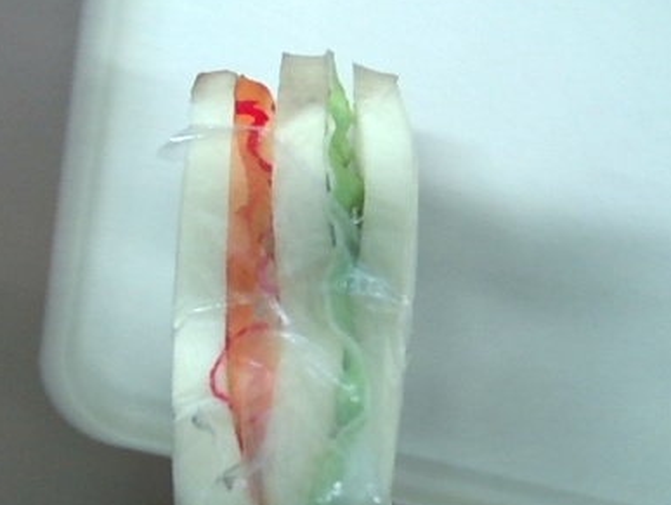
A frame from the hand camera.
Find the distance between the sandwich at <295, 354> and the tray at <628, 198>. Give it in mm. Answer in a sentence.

My estimate is 180 millimeters.

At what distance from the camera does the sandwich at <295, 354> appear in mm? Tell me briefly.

Somewhere near 114 millimeters.

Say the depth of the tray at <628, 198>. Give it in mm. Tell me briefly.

247 millimeters or so.

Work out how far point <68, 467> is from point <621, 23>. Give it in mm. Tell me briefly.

Roughly 282 millimeters in a straight line.

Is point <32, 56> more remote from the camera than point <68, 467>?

no

